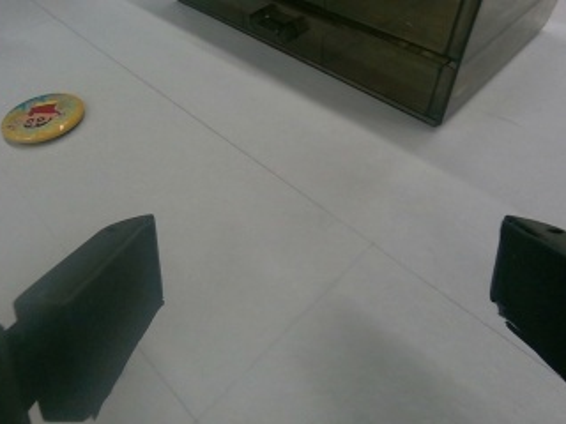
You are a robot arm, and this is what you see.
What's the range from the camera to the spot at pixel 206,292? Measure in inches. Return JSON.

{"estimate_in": 6.0}

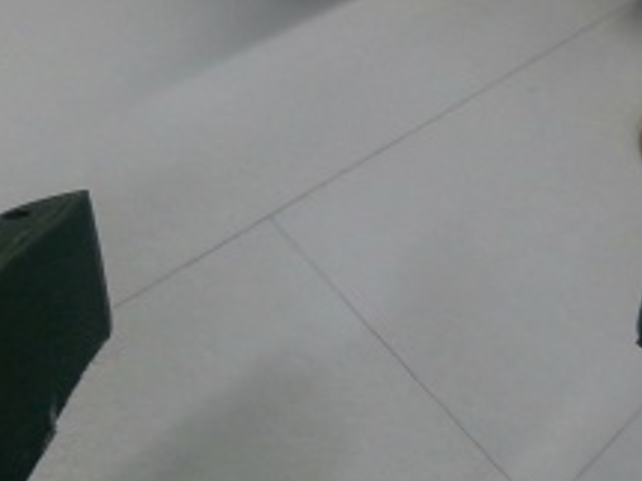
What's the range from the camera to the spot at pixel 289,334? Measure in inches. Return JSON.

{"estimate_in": 5.8}

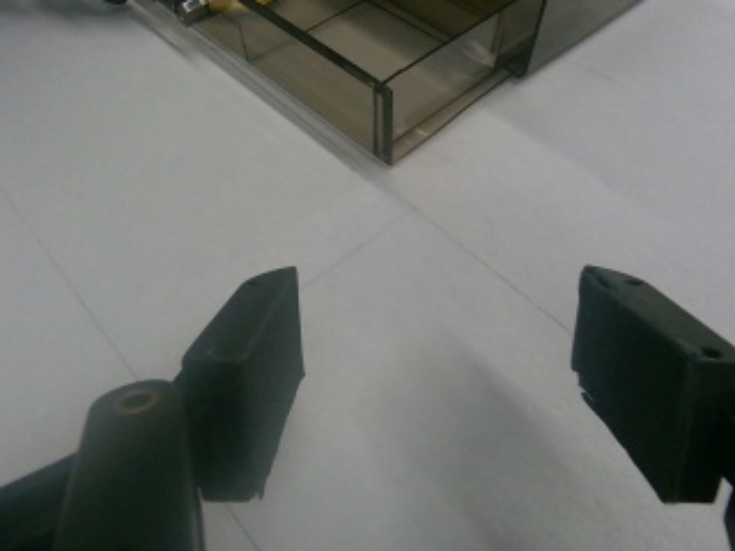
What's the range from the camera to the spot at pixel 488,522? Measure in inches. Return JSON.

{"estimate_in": 4.4}

